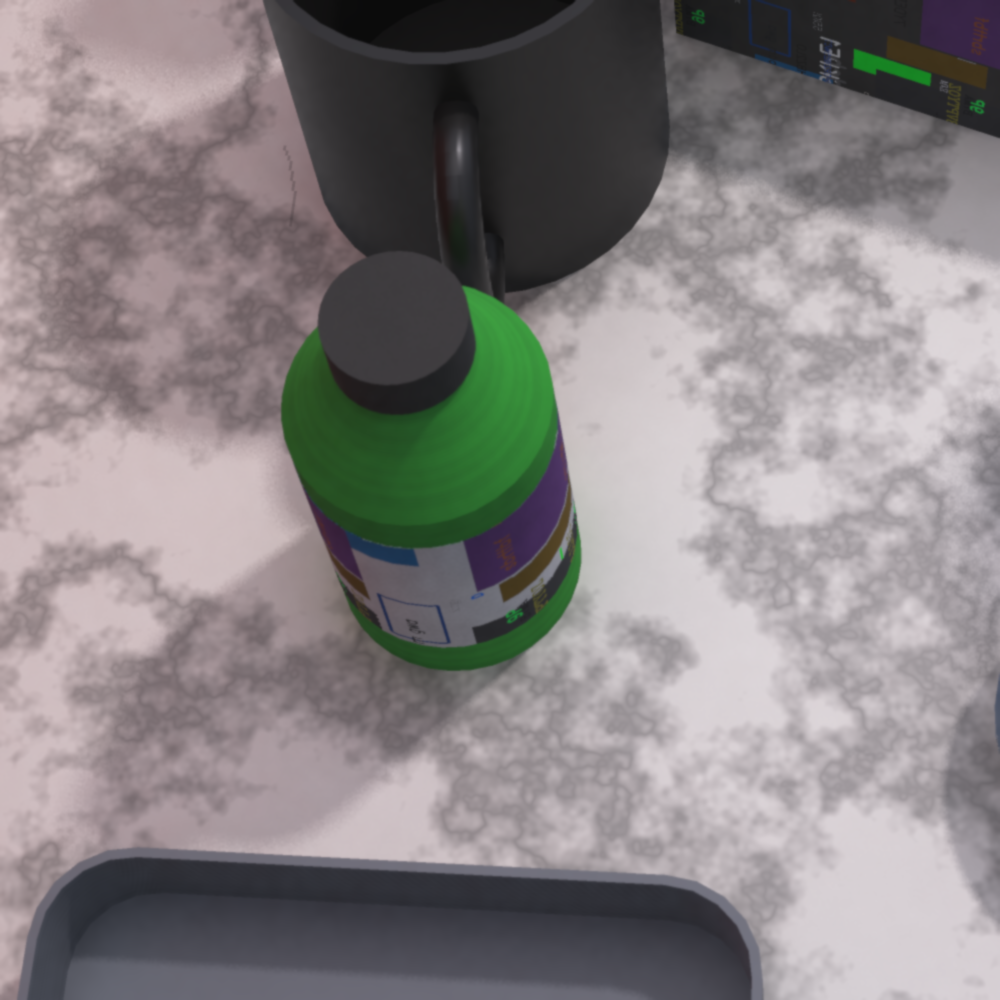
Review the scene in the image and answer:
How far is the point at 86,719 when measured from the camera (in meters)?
0.62

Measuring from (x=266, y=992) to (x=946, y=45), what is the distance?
27.3cm

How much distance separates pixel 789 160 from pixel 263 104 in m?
0.14

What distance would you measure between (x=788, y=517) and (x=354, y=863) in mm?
135

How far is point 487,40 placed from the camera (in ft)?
2.24

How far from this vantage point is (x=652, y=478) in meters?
0.63

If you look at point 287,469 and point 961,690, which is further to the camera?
point 287,469

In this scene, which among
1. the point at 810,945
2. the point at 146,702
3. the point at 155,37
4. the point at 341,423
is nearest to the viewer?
the point at 341,423

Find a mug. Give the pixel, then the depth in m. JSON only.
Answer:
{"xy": [492, 108], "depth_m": 0.583}

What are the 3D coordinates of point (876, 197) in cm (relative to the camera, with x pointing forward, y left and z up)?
(65.7, -9.3, 7.5)

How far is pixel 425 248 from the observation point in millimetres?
640

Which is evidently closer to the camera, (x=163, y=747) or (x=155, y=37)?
(x=163, y=747)

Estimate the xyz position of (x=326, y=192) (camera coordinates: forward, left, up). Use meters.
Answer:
(0.655, 0.043, 0.076)

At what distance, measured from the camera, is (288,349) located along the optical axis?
65.5 cm

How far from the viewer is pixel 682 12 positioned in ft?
2.21

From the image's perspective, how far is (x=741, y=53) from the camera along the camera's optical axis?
678 millimetres

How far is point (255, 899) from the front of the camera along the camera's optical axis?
59.3 centimetres

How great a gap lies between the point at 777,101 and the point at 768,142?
0.49 inches
